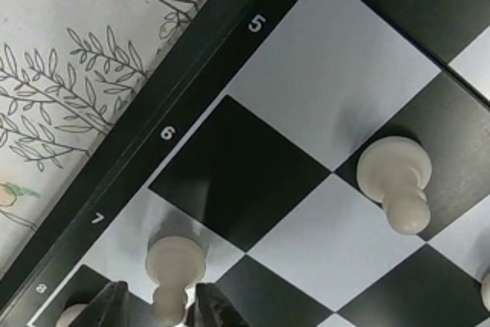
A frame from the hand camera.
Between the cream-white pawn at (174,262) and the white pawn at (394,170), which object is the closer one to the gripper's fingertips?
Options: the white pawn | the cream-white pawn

the cream-white pawn

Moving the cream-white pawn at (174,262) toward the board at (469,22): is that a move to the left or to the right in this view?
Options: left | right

right

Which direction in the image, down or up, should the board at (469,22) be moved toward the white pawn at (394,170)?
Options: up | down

down

